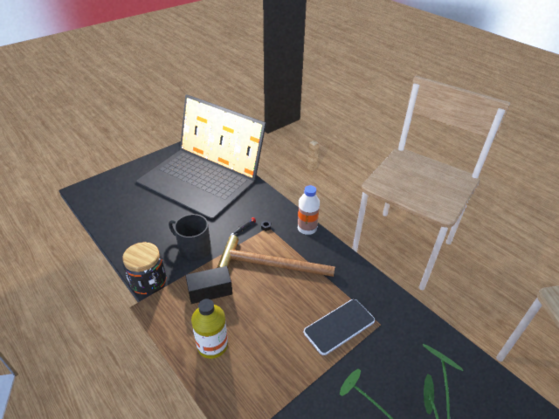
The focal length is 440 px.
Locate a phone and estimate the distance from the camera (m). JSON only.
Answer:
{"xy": [338, 326], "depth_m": 0.973}

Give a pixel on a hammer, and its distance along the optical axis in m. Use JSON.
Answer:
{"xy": [270, 260], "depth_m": 1.095}

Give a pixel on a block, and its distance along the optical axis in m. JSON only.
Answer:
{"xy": [209, 285], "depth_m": 1.003}

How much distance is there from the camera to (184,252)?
3.633 feet

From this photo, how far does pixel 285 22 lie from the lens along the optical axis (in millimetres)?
2725

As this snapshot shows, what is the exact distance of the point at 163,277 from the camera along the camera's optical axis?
1.05 m

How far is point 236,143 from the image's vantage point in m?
1.34

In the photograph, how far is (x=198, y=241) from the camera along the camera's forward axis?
1.08 m

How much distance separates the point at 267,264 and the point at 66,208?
190.0 cm

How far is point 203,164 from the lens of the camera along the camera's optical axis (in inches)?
55.42

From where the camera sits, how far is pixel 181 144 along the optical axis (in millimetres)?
1458

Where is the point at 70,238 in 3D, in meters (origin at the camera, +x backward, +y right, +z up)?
(-2.371, -1.138, -0.159)

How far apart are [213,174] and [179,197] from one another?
14.4 centimetres

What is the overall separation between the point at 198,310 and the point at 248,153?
0.60 meters

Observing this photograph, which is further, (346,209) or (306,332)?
(346,209)

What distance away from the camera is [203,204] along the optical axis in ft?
4.15

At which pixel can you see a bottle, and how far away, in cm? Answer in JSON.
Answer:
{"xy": [210, 329], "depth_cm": 85.4}

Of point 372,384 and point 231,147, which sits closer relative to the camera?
point 372,384

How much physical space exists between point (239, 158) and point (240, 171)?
42 mm

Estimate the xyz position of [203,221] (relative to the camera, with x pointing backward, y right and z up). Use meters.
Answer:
(-1.123, -0.195, -0.030)
